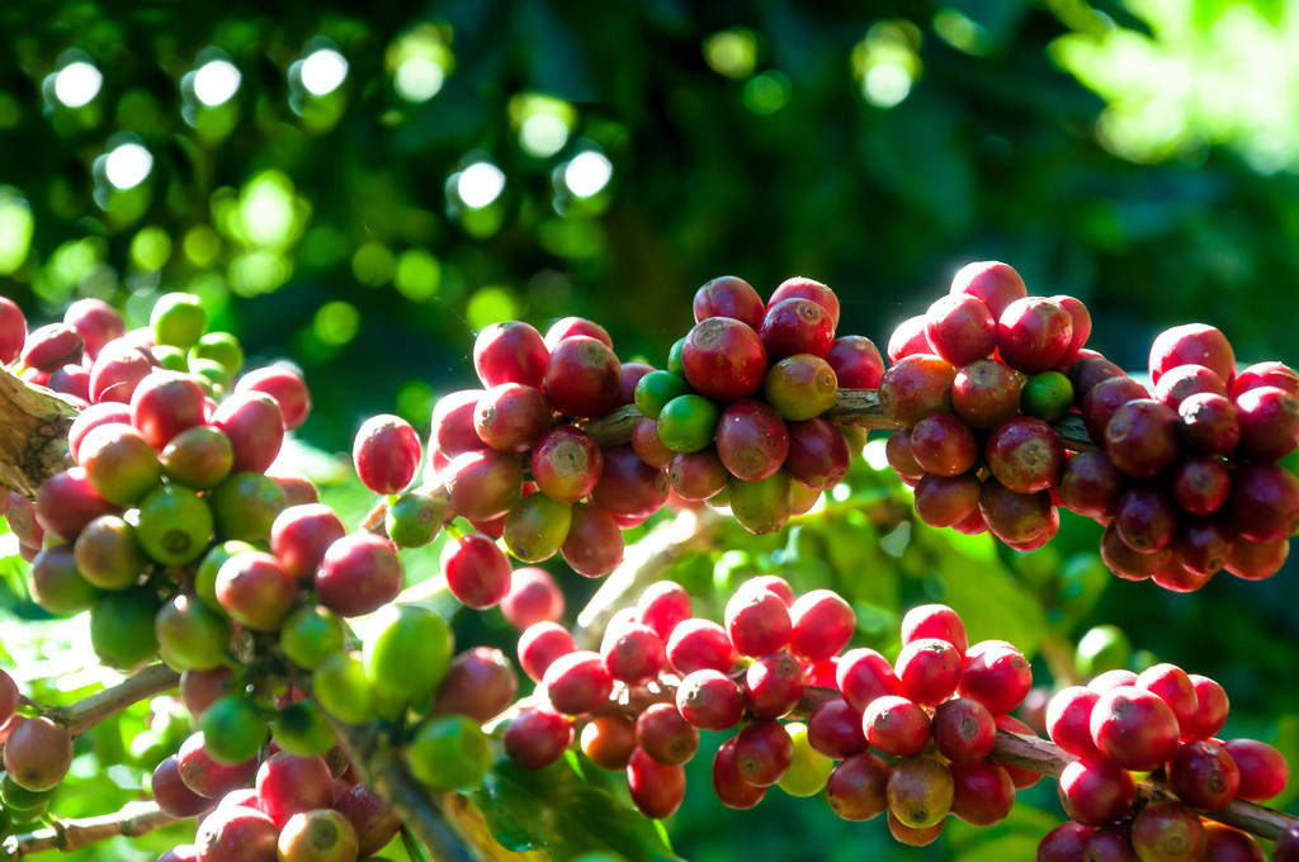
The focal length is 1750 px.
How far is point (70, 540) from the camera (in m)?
0.284
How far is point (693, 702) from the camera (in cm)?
30.8
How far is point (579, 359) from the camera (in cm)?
30.1
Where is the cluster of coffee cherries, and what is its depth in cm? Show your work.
Position in the image: (785, 707)
Endpoints: (524, 668), (1030, 732)
Apparent span = √((1030 - 524)² + (732 - 668)²) = 510 px
Physical span ≈ 9.2 cm
Depth = focal length × physical span / apparent span = 1750 × 9.2 / 510 = 31.6 cm
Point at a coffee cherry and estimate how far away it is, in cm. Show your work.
Position in the image: (1134, 728)
Endpoints: (1096, 701), (1172, 753)
Apparent span = √((1172 - 1096)² + (753 - 701)²) = 92 px
Physical span ≈ 1.5 cm
Depth = focal length × physical span / apparent span = 1750 × 1.5 / 92 = 28.5 cm
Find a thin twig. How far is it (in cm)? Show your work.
Position in the image: (114, 699)
Endpoints: (58, 721), (175, 672)
Apparent span = √((175 - 58)² + (721 - 672)²) = 127 px
Physical span ≈ 2.2 cm
Depth = focal length × physical span / apparent span = 1750 × 2.2 / 127 = 30.3 cm
